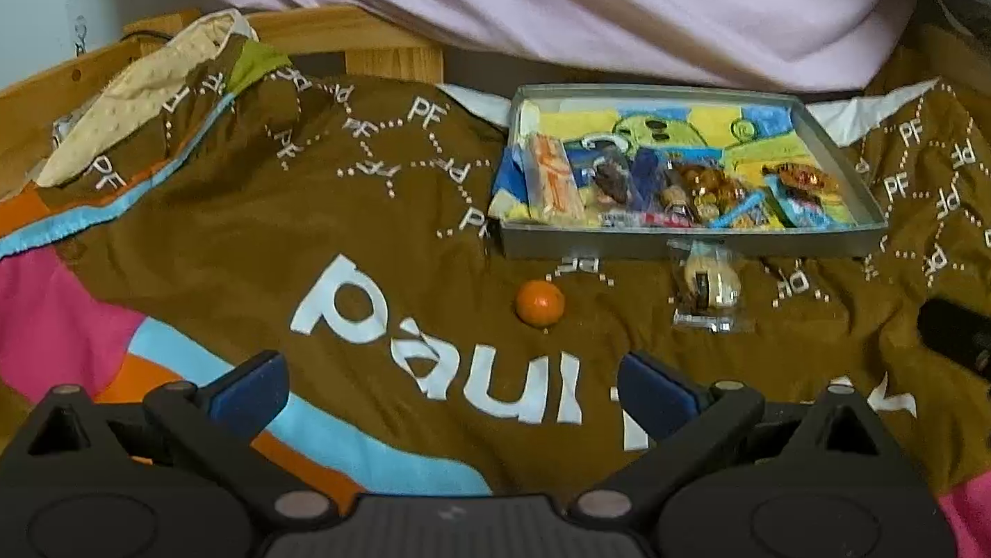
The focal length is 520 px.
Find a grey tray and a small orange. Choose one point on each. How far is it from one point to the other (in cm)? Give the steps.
Grey tray: at (525, 241), depth ≈ 40.4 cm
Small orange: at (540, 304), depth ≈ 33.8 cm
Difference across the image ≈ 4.1 cm
Depth difference = 40.4 - 33.8 = 6.6 cm
Distance = sqrt(difference across the image^2 + depth difference^2) = sqrt(4.1^2 + 6.6^2) = 7.8 cm
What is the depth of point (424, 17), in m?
0.54
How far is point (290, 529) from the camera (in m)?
0.06
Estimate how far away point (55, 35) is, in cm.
62.0
